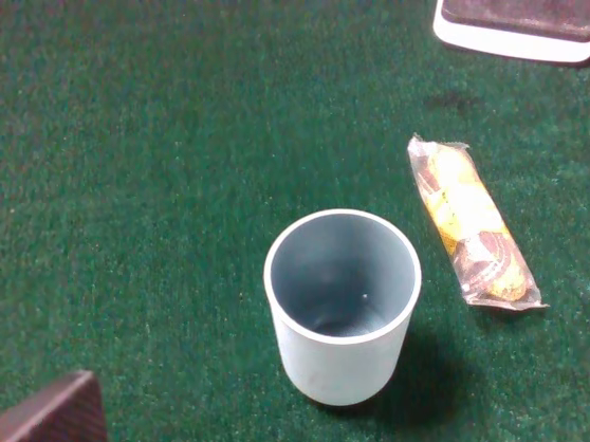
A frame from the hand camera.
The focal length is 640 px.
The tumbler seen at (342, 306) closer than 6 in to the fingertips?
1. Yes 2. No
2.
